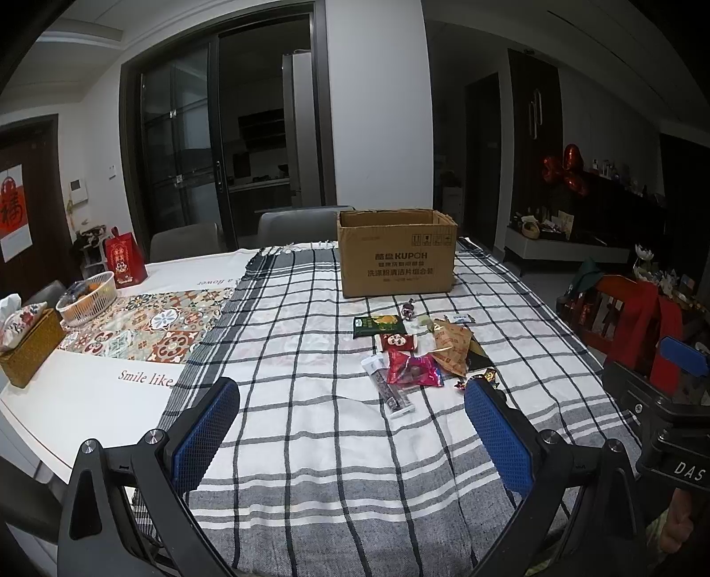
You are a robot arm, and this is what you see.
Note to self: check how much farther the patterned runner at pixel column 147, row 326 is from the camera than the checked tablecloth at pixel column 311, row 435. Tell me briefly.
Around 8.4 inches deeper.
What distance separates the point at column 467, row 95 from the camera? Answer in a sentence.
Its depth is about 101.1 inches.
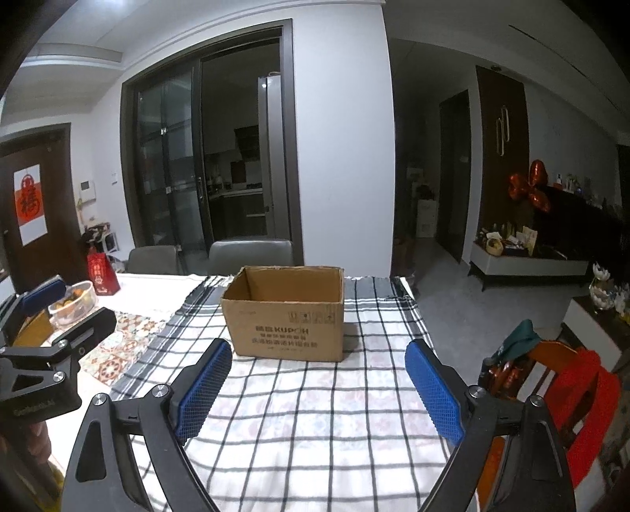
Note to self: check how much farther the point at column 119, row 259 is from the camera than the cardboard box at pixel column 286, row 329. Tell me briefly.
Around 49.5 inches deeper.
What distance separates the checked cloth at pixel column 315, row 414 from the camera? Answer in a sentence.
Its depth is about 14.3 inches.
